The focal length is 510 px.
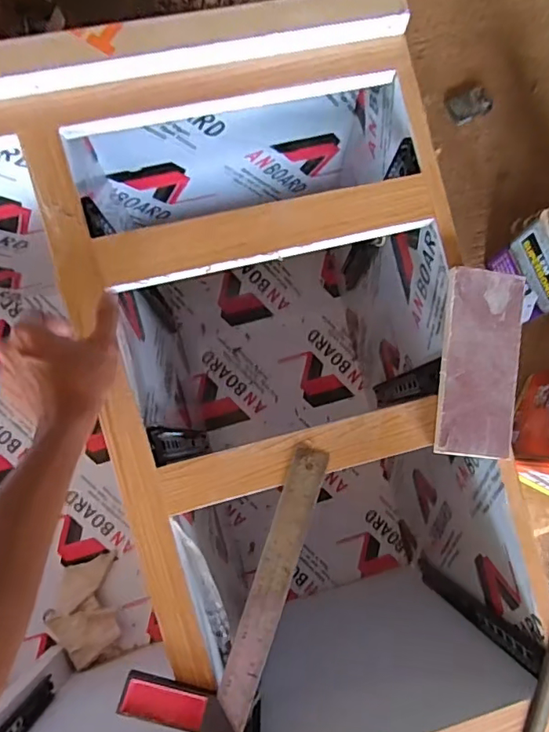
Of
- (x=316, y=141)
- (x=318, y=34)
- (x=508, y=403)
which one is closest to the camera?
(x=508, y=403)

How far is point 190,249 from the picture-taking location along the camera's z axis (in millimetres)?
562

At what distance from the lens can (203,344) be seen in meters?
1.135

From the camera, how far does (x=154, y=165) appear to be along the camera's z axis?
0.779m

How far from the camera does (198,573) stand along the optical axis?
20.99 inches

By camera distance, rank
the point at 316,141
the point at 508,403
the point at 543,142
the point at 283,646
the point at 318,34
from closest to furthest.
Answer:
the point at 508,403 → the point at 318,34 → the point at 316,141 → the point at 283,646 → the point at 543,142

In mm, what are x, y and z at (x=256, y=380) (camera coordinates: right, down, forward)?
(-36, 38, 1139)

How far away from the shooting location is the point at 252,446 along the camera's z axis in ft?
1.744

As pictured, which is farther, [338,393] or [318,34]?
[338,393]

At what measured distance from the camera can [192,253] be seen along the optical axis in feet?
1.840

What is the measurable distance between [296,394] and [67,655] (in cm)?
69.9

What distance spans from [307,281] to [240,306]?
0.157 metres

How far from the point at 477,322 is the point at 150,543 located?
15.94 inches

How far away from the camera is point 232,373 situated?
3.724ft

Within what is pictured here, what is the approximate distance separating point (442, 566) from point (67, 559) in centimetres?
75.3

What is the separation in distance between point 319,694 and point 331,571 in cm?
26.1

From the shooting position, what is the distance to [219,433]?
1116 mm

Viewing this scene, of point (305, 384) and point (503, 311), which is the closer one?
point (503, 311)

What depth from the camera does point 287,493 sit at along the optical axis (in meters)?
0.518

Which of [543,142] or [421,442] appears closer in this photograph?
[421,442]

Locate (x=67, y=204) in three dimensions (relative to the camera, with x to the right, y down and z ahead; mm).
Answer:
(-201, -155, 566)

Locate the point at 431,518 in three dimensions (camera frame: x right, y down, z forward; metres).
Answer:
(0.271, 0.263, 0.834)

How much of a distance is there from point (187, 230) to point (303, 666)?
0.943 meters
